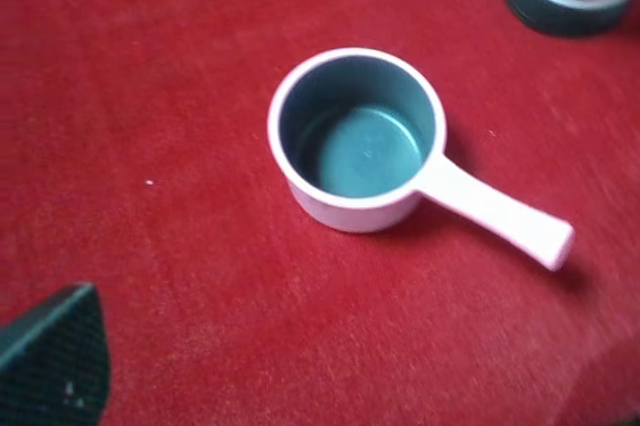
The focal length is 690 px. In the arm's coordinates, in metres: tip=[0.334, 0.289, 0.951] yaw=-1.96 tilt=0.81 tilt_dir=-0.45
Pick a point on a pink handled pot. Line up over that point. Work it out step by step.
Pink handled pot: pixel (355, 145)
Where the gripper would land: (347, 406)
Gap right in the image ≈ 0.004 m
Gap up in the image ≈ 0.140 m
Image right, in the arm's axes = (cos(yaw), sin(yaw)) = (cos(-1.96), sin(-1.96)) = (-0.379, -0.925)
Image up, in the arm's axes = (-sin(yaw), cos(yaw)) = (0.925, -0.379)
Move = gap right × image right + gap up × image up = 0.004 × (-0.379, -0.925) + 0.140 × (0.925, -0.379) = (0.128, -0.057) m
Goal = tip + move = (0.334, 0.289) + (0.128, -0.057) = (0.462, 0.232) m
Length of the move = √(0.128² + (-0.057)²) = 0.140 m
Lined up before moving (within 0.02 m)? 0.140 ≥ 0.02, so no
